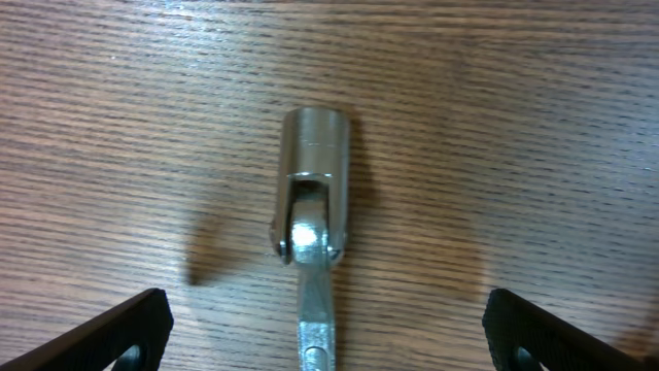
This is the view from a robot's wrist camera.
Q: So how far away from us is the spot at (x=402, y=257) in this picture?
A: 0.100 m
Q: Distance of the spot at (x=314, y=344) from the lens?
A: 0.090 m
Q: Compute the depth of the spot at (x=614, y=351) in camera coordinates.
A: 0.060 m
Q: How far does the camera sit from the spot at (x=630, y=226)?
A: 0.093 m
